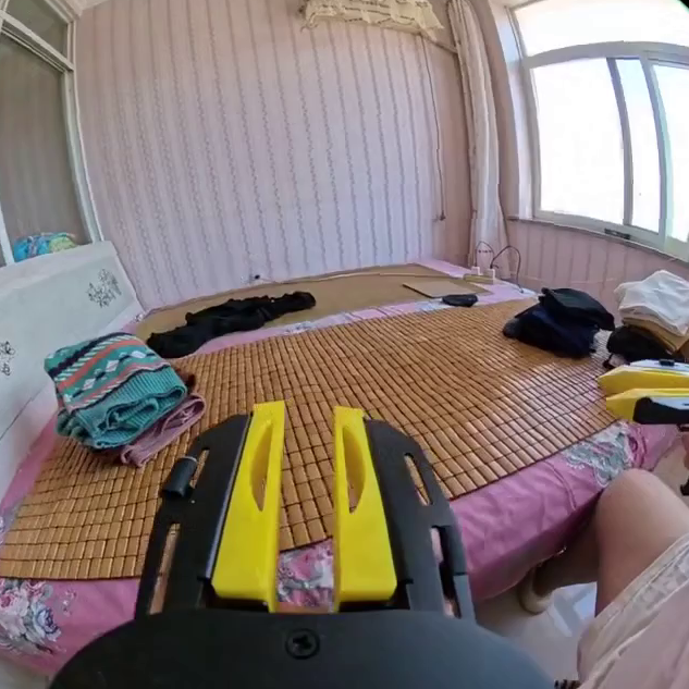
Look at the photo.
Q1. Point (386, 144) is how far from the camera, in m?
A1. 1.980 m

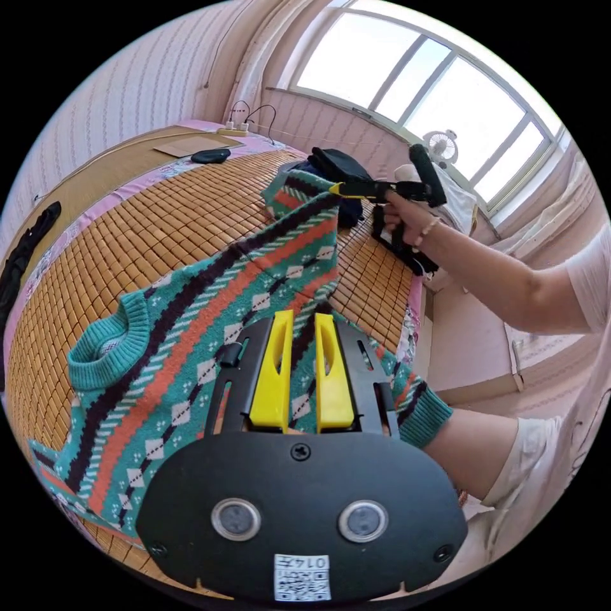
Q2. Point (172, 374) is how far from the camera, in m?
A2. 0.156 m

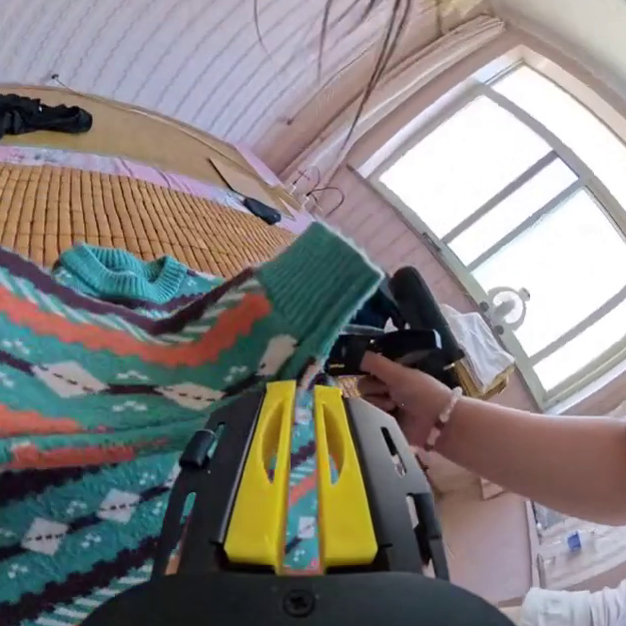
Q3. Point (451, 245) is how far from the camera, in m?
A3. 1.892 m

